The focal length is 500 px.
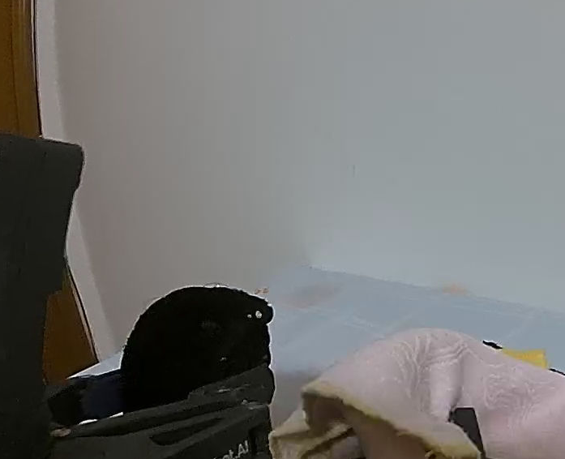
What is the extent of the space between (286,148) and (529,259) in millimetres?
265

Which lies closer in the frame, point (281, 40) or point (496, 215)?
point (496, 215)

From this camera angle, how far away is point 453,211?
395 mm

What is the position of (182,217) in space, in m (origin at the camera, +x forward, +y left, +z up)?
(0.677, 0.137, 0.018)

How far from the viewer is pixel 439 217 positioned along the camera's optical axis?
16.01 inches

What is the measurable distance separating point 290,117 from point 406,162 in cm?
13.9

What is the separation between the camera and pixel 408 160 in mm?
411

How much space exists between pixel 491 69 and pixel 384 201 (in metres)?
0.154

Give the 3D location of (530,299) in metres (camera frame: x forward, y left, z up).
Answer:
(0.362, -0.197, -0.054)

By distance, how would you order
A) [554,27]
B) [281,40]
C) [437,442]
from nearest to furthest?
[437,442] < [554,27] < [281,40]

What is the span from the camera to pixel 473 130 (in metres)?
0.363

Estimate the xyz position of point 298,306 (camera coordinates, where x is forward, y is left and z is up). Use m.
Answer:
(0.461, -0.014, -0.071)

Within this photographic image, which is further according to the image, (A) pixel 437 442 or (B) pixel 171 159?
(B) pixel 171 159

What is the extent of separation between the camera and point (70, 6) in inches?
30.70

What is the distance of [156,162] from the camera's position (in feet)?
2.251

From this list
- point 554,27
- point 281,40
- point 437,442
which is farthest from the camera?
point 281,40

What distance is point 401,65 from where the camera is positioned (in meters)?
0.392

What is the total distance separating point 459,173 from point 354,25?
16.2 cm

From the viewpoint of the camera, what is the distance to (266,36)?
49.2cm

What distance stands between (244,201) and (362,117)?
196mm

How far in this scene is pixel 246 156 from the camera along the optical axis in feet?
1.827

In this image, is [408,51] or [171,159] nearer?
[408,51]

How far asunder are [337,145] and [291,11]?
144 millimetres
